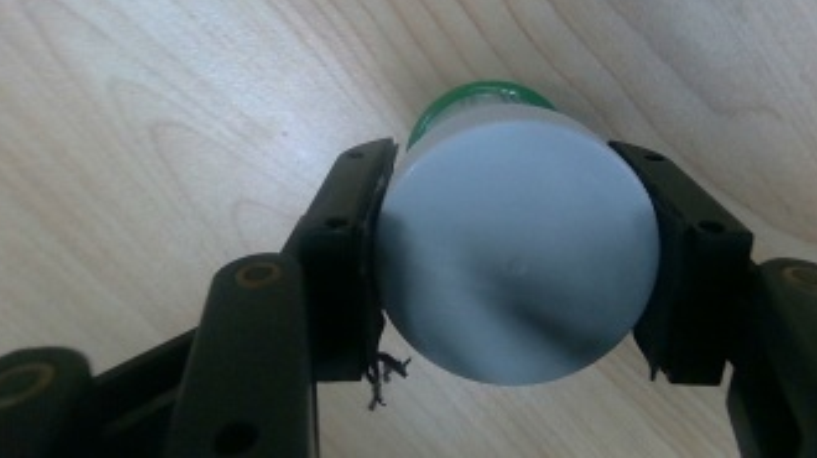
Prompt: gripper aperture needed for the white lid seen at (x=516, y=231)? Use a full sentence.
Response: For the white lid seen at (x=516, y=231), the width is 4.1 centimeters.

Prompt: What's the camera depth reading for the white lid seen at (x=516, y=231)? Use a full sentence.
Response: The camera depth at the white lid seen at (x=516, y=231) is 7.7 centimeters.

